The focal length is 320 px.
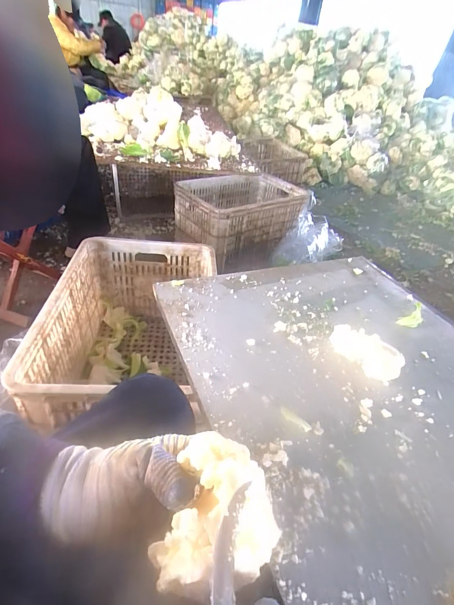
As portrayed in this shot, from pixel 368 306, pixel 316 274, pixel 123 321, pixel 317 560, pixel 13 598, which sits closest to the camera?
pixel 13 598

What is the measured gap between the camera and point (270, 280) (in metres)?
0.76

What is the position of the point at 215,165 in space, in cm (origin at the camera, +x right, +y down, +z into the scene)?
(-4.7, -55.1, 130.1)

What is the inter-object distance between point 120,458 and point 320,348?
452 millimetres

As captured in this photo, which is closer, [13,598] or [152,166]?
[13,598]

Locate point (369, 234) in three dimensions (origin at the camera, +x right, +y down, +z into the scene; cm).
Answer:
(82.8, -39.6, 188.5)

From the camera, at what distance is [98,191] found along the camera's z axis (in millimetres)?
1298

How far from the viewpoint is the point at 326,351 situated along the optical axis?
59.8cm

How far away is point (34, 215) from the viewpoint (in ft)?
3.21

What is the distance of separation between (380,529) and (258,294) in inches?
17.92

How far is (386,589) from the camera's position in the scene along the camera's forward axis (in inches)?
12.89

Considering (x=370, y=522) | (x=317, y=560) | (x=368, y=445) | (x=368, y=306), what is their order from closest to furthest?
(x=317, y=560) → (x=370, y=522) → (x=368, y=445) → (x=368, y=306)

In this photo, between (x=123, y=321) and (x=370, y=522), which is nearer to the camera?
(x=370, y=522)

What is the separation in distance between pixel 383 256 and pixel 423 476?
4.663 ft

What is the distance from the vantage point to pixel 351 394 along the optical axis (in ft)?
1.72

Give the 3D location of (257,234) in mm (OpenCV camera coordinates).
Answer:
(130, -288, 1371)

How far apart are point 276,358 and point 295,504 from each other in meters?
0.23

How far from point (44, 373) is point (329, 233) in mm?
1281

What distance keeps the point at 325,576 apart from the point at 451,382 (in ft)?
1.34

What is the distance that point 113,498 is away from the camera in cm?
22.0

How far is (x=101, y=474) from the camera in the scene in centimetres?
22.4

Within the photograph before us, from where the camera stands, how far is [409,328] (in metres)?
0.68

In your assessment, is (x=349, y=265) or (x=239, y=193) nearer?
(x=349, y=265)
